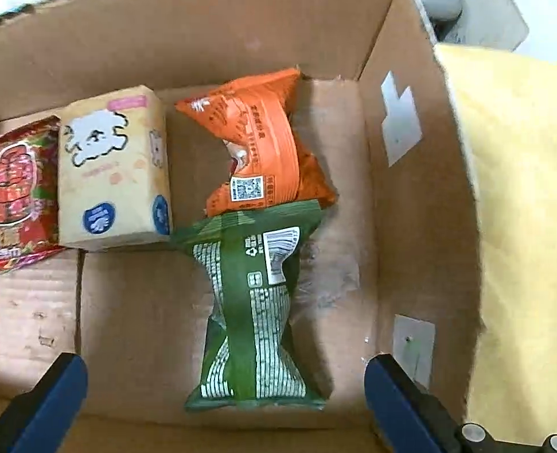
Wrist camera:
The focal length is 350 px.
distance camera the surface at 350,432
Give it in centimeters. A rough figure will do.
Estimated at 20 cm.
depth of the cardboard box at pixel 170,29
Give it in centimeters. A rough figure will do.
Roughly 18 cm.
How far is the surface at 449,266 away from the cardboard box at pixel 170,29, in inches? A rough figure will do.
Estimated: 8 in.
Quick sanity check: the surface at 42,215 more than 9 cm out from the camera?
Yes.
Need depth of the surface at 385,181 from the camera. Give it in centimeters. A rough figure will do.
Roughly 21 cm.
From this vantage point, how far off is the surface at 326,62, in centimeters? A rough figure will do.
Looks like 23 cm.
